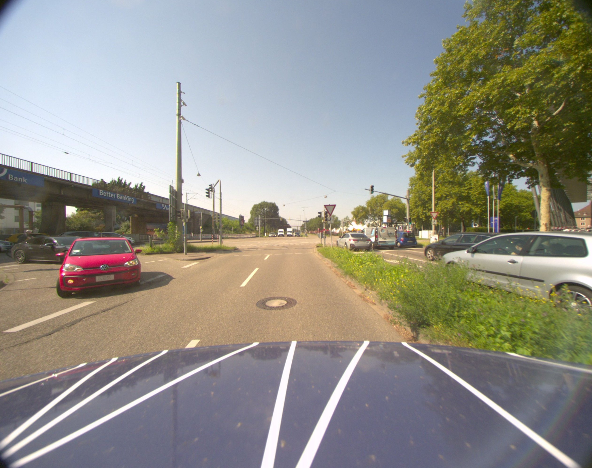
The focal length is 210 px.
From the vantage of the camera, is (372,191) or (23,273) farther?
(372,191)

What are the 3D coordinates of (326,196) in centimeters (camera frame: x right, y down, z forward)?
(559, -674, 3934)

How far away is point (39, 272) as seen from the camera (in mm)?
9621

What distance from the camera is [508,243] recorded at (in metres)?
4.60

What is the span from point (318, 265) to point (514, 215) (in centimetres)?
8244

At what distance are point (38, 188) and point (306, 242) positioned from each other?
90.3 ft

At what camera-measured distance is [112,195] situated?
1011 inches

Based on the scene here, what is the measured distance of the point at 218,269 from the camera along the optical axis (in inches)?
377

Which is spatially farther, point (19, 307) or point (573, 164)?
point (573, 164)

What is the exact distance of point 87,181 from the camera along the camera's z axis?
22.9 metres

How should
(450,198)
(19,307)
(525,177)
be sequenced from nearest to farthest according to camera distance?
(19,307) < (525,177) < (450,198)

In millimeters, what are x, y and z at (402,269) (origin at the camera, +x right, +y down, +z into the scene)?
(3189, 1080, 6478)

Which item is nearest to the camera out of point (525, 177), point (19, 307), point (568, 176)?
point (19, 307)

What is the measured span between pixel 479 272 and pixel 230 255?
43.6ft

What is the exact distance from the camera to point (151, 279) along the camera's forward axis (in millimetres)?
7873

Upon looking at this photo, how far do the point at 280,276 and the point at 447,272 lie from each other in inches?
197

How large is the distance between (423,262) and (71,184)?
102ft

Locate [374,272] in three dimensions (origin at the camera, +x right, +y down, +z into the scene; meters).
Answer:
(2.20, 1.08, 6.06)

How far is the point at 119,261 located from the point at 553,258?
10312mm

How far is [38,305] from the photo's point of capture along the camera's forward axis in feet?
17.1

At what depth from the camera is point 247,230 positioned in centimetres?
6975

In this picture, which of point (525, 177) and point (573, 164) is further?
point (525, 177)

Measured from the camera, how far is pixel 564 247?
145 inches
